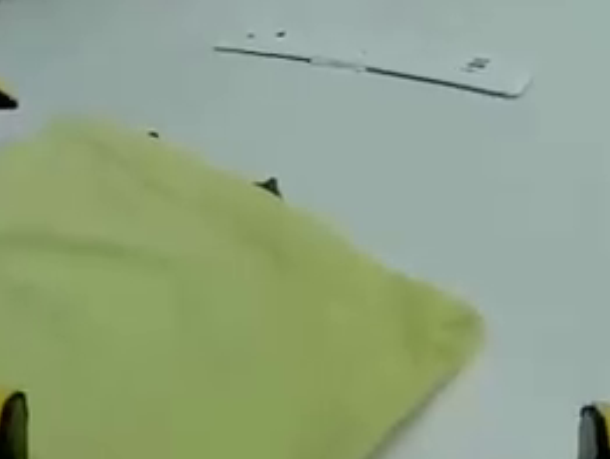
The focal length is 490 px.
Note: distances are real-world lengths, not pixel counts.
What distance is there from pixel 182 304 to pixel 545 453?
0.153 metres

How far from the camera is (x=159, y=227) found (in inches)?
9.80

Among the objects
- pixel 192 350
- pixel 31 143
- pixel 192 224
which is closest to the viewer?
pixel 192 350

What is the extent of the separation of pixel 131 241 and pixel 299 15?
1.174 feet

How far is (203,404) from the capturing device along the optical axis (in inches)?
6.48

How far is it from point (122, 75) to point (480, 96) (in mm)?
342

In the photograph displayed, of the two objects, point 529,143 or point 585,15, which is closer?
point 529,143

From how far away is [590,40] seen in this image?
351 mm

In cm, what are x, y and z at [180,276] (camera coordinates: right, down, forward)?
(-5.6, 2.2, 21.8)

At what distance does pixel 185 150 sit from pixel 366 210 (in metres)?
0.133

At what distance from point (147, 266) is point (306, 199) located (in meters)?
0.087

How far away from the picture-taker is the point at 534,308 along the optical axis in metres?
0.178

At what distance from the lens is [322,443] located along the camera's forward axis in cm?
14.9

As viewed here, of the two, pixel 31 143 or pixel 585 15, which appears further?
pixel 585 15

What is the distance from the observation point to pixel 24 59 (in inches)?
23.65

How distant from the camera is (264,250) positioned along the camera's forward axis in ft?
0.733

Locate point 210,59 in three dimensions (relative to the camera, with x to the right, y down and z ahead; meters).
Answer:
(-0.089, -0.159, 0.436)

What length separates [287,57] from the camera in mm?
410

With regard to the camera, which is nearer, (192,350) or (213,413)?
(213,413)

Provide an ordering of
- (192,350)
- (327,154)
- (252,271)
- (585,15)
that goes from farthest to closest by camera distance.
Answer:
(585,15) → (327,154) → (252,271) → (192,350)

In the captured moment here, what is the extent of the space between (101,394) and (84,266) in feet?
0.268

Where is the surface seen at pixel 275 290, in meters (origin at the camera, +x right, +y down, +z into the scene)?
(-0.012, 0.025, 0.203)

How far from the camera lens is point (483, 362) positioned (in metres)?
0.166
